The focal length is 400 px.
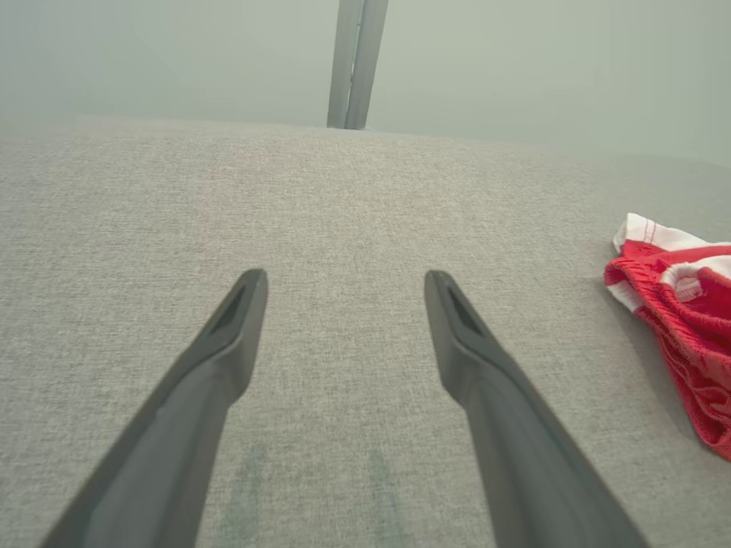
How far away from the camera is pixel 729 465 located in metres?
0.185

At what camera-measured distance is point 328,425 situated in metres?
0.162

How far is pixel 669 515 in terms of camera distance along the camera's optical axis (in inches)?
6.52

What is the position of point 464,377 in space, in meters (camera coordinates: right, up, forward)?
(0.020, -0.021, 0.083)

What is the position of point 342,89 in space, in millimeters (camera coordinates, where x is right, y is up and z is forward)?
(-37, 313, 649)

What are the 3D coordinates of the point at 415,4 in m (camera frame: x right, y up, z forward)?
(0.077, 0.412, 0.583)

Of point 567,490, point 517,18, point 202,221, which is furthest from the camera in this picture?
point 517,18

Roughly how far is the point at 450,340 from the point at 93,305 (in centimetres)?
17.4

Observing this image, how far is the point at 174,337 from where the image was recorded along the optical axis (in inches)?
6.89

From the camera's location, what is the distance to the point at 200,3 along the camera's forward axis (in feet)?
1.691

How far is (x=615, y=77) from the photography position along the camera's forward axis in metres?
0.728

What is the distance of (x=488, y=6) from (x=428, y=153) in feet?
1.330

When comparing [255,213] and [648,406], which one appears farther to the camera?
[255,213]

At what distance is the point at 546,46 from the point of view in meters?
0.665

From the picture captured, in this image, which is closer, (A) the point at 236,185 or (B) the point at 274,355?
(B) the point at 274,355

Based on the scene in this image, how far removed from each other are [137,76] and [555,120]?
0.744 meters

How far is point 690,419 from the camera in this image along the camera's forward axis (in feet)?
0.643

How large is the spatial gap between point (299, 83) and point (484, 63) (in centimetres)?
31.7

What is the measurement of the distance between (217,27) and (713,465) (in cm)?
68.4

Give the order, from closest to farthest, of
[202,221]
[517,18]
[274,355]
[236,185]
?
1. [274,355]
2. [202,221]
3. [236,185]
4. [517,18]

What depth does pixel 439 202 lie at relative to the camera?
29.5 centimetres

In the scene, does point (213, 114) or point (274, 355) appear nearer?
point (274, 355)

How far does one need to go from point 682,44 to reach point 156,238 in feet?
3.055
